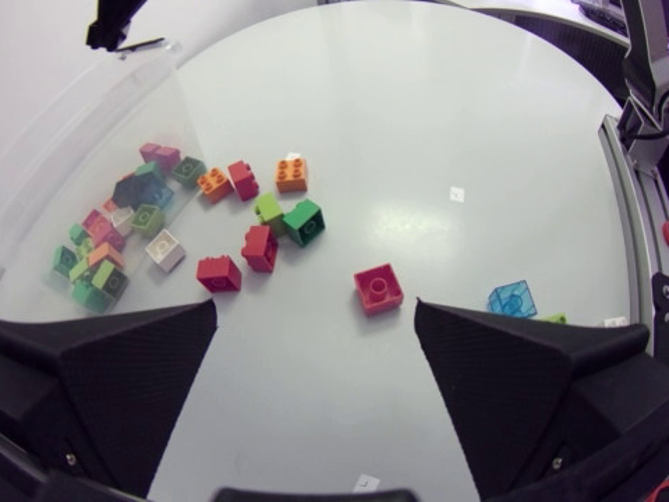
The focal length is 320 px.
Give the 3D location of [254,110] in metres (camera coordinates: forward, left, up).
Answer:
(0.436, 0.121, 0.213)

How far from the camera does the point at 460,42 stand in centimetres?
50.8

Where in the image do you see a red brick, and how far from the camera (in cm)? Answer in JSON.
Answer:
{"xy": [377, 287], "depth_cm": 25.4}

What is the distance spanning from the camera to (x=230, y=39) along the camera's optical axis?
2.143 feet

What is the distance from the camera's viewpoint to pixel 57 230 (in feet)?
0.63

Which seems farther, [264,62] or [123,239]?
[264,62]

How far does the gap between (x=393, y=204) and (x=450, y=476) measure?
255mm

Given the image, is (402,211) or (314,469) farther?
(402,211)

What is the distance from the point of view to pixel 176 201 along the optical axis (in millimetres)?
329

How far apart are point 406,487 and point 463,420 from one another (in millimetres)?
170

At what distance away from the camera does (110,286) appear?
10.75 inches

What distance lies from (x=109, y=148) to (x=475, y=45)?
0.66m

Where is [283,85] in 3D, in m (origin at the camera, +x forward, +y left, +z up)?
(0.466, 0.082, 0.272)

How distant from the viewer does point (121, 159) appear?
9.25 inches

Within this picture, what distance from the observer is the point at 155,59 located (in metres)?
0.21

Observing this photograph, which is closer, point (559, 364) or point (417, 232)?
point (559, 364)

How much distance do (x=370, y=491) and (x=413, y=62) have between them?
59.0 cm

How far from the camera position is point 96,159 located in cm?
20.8
